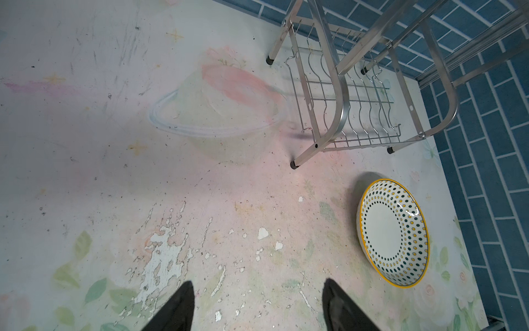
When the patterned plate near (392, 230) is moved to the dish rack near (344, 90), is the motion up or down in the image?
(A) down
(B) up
(B) up
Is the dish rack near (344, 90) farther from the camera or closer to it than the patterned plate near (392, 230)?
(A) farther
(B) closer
(B) closer
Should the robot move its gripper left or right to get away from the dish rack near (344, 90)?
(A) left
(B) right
(A) left
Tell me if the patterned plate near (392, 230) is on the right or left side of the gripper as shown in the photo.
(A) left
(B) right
(B) right
